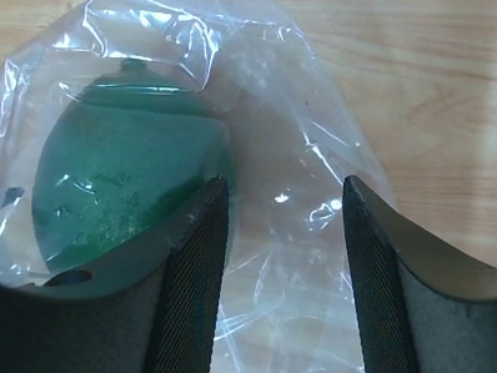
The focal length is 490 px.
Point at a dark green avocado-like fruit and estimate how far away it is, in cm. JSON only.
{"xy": [137, 142], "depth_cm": 14.6}
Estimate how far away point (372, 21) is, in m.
0.157
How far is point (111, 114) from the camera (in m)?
0.151
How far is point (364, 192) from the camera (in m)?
0.128
